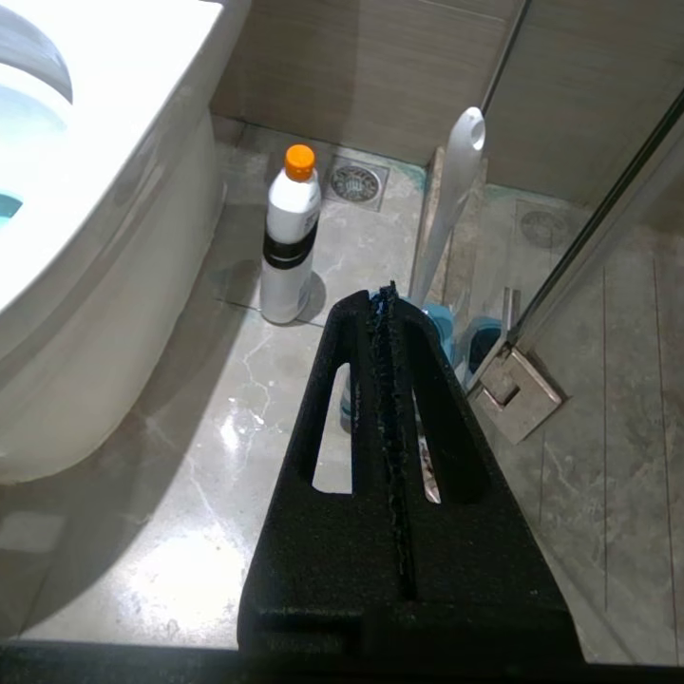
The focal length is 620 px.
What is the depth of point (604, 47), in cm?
76.3
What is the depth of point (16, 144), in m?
0.588
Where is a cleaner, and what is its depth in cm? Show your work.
Position in the image: (288, 238)
Edge pixels: (264, 232), (315, 237)
Apparent size = √((315 - 264)² + (237 - 232)²) = 51 px
Actual size ≈ 6.1 cm
Distance = focal length × actual size / apparent size = 620 × 6.1 / 51 = 74.2 cm
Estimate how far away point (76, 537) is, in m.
0.705
